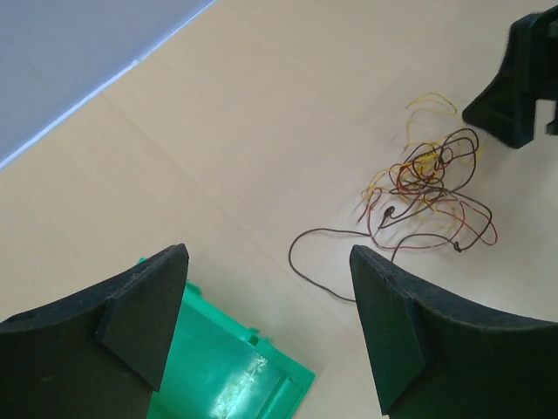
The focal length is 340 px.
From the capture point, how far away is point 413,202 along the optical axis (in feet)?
1.230

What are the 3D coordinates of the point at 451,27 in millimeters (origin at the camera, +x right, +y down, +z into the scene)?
(230, -253, 457)

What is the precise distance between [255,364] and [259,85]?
341 mm

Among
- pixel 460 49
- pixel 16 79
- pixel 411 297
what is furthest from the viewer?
pixel 460 49

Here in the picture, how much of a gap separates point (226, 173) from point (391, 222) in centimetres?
19.9

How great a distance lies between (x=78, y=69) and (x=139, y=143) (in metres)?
0.131

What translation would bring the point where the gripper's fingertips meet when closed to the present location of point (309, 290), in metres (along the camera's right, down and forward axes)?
(0.035, 0.062, 0.203)

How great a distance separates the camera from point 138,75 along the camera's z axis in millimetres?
479

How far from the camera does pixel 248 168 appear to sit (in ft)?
1.345

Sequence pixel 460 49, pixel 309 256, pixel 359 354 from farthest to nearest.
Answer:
1. pixel 460 49
2. pixel 309 256
3. pixel 359 354

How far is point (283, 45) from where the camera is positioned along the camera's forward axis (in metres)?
0.473

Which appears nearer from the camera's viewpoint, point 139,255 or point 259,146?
point 139,255

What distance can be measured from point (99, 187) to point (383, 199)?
34.1 centimetres

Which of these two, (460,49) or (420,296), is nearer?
(420,296)

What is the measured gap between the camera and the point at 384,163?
0.396 metres

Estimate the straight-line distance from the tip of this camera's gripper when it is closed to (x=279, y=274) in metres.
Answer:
0.217

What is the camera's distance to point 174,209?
40.0 centimetres

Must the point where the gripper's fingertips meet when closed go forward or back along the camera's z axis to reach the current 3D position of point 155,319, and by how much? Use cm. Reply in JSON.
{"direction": "back", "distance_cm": 3.7}

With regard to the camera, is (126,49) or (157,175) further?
(126,49)

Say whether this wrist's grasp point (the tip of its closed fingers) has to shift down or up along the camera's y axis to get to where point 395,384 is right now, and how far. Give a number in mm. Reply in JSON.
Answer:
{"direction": "down", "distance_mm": 31}

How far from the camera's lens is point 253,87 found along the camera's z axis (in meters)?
0.452

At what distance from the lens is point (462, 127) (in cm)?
40.2

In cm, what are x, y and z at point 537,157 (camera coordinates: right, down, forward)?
(28.9, -6.4, 38.0)

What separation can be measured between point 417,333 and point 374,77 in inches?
16.74

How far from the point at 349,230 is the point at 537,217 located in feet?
0.649

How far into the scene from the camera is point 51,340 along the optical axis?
0.063 m

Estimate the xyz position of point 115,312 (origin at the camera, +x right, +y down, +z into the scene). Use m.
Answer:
(-0.042, 0.025, 0.086)
